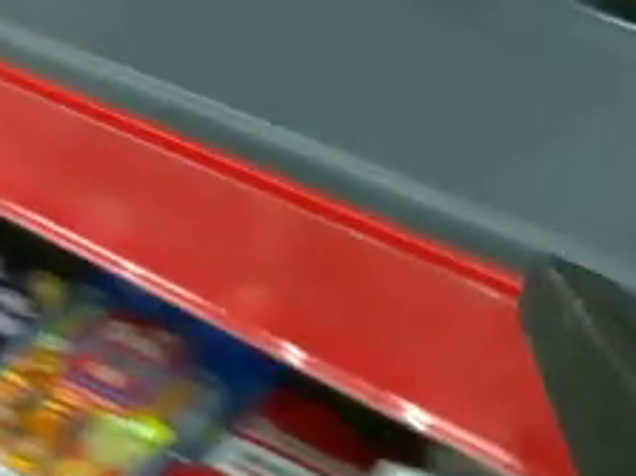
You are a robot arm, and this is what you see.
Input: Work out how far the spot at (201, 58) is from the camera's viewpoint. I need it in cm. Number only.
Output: 26.8
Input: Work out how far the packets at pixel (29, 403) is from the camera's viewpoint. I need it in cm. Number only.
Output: 63.3
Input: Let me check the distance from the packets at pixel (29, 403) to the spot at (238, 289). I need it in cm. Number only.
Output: 44.5
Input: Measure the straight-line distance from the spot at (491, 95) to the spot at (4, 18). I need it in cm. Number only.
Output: 13.9
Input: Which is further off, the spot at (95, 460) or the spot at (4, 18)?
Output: spot at (95, 460)
